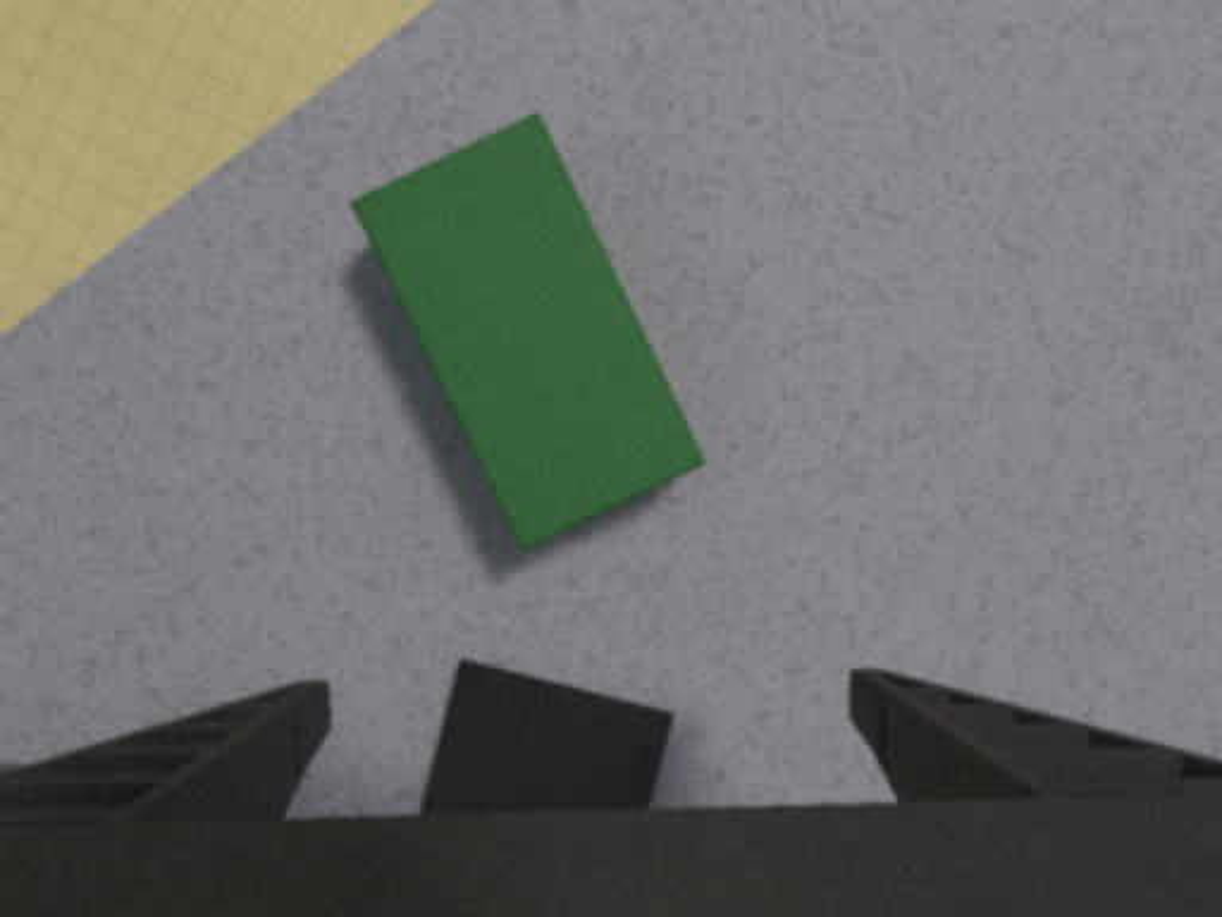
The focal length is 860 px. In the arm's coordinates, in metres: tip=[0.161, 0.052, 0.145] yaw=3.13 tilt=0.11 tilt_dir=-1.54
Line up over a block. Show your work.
Block: pixel (528, 330)
Going straight down, the gripper lands at: (591, 606)
Error right in the image: about -0.013 m
Error up in the image: about 0.065 m
Image right, in the arm's axes = (cos(yaw), sin(yaw)) = (cos(3.13), sin(3.13)) = (-1.000, 0.012)
Image up, in the arm's axes = (-sin(yaw), cos(yaw)) = (-0.012, -1.000)
Move = error right * image right + error up * image up = -0.013 * (-1.000, 0.012) + 0.065 * (-0.012, -1.000) = (0.012, -0.065) m
New position = tip + move = (0.161, 0.052) + (0.012, -0.065) = (0.173, -0.013) m
Length of the move = sqrt(0.012^2 + (-0.065)^2) = 0.066 m
Lined up already (within 0.02 m)? 0.066 >= 0.02, so no
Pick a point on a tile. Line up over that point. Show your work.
Tile: pixel (540, 746)
Going straight down, the gripper lands at: (591, 606)
Error right in the image: about -0.013 m
Error up in the image: about -0.034 m
Image right, in the arm's axes = (cos(yaw), sin(yaw)) = (cos(3.13), sin(3.13)) = (-1.000, 0.012)
Image up, in the arm's axes = (-sin(yaw), cos(yaw)) = (-0.012, -1.000)
Move = error right * image right + error up * image up = -0.013 * (-1.000, 0.012) + (-0.034) * (-0.012, -1.000) = (0.013, 0.034) m
New position = tip + move = (0.161, 0.052) + (0.013, 0.034) = (0.174, 0.086) m
Length of the move = sqrt(0.013^2 + 0.034^2) = 0.036 m
Lined up already (within 0.02 m)? 0.036 >= 0.02, so no
